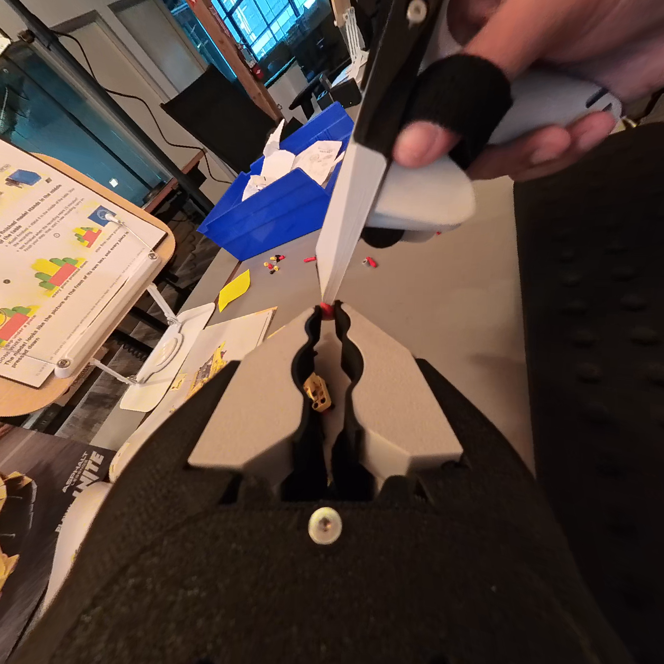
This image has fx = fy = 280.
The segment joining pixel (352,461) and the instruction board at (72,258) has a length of 47.3 centimeters.
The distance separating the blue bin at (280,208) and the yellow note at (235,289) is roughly 17.6 centimeters.
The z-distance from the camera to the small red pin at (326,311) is 13.8 centimeters.
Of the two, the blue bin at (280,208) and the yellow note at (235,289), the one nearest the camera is the blue bin.
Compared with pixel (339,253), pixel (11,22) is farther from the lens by 261.5 centimeters.
